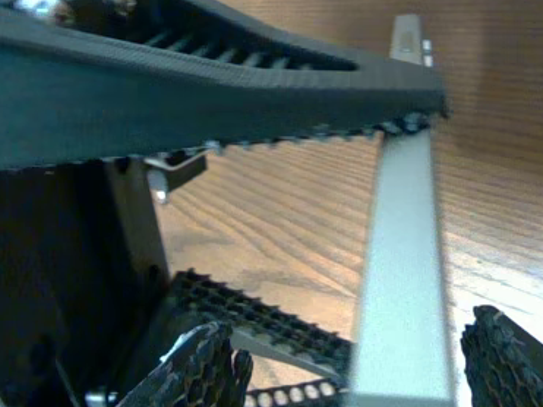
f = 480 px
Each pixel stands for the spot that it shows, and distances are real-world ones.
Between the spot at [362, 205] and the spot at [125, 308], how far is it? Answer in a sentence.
distance from the spot at [125, 308] to the spot at [362, 205] is roughly 0.147 metres
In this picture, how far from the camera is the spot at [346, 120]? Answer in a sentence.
Looking through the camera, the spot at [346, 120] is about 0.070 metres away.
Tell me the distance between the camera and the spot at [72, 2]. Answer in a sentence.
The camera is separated from the spot at [72, 2] by 0.076 metres.
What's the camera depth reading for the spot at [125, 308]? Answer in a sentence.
The spot at [125, 308] has a depth from the camera of 0.139 metres.
